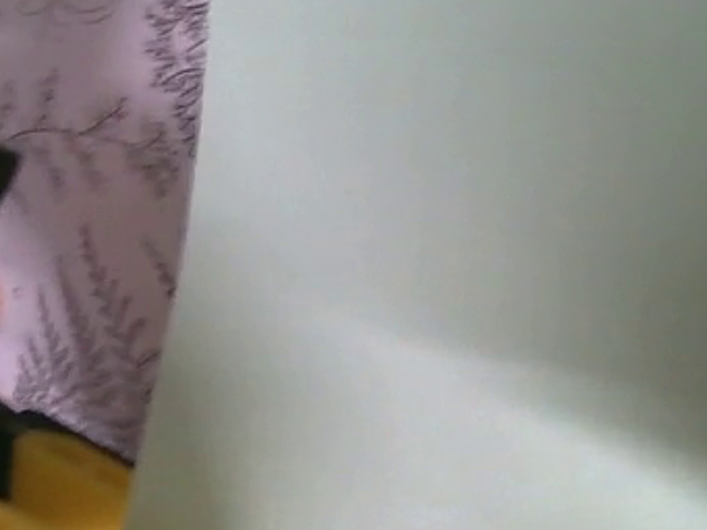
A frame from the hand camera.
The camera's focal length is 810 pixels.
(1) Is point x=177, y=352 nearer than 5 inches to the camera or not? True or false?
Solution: false
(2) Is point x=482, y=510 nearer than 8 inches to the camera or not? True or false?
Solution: true
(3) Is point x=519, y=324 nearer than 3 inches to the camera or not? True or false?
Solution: false
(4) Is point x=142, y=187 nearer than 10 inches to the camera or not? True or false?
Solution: true
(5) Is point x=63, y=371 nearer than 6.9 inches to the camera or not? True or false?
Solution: false
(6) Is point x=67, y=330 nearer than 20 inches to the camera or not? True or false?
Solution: true
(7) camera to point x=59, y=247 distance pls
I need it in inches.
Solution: 8.8 inches
